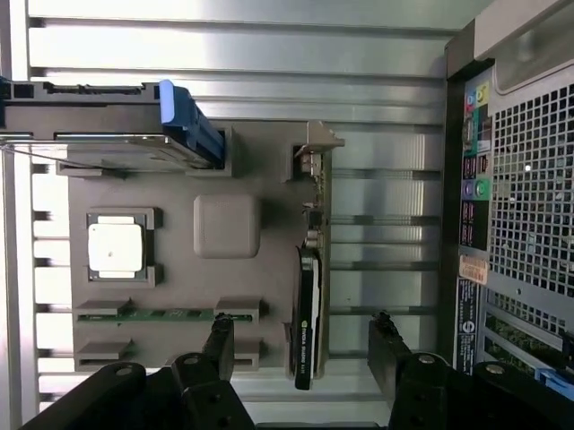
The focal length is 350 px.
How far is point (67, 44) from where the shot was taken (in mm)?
293

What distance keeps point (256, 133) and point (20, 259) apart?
0.756 ft

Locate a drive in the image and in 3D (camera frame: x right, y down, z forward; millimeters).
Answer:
[108,121], at (-72, -40, 142)

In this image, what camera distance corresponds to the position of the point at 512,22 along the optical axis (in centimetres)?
20.5

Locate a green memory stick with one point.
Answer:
(162, 313)

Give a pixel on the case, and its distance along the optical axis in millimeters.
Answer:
(529, 179), 214 millimeters

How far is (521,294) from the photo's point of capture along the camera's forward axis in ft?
0.71

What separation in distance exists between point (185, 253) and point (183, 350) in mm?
83

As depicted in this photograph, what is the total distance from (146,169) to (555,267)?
28.1 cm

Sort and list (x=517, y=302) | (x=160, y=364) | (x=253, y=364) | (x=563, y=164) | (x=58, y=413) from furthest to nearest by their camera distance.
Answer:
(x=160, y=364) > (x=253, y=364) > (x=517, y=302) > (x=563, y=164) > (x=58, y=413)

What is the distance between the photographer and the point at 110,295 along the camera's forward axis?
292 millimetres

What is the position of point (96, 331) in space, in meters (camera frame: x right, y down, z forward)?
(-0.159, 0.095, 0.293)

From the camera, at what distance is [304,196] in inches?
11.70

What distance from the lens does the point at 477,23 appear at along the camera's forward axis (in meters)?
0.24

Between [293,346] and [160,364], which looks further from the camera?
[160,364]

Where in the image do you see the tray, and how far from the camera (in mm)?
(229, 225), 156 mm

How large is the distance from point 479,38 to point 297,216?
182 millimetres

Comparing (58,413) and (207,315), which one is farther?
(207,315)

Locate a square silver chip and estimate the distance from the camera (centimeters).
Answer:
[115, 250], 27.7 centimeters

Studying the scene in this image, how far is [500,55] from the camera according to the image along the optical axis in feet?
0.77

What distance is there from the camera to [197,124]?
17.3cm

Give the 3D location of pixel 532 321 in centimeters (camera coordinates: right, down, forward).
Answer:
(15.1, 6.2, 21.4)

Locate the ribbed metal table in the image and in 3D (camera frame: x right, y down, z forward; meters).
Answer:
[225,54], at (-0.051, -0.138, 0.294)
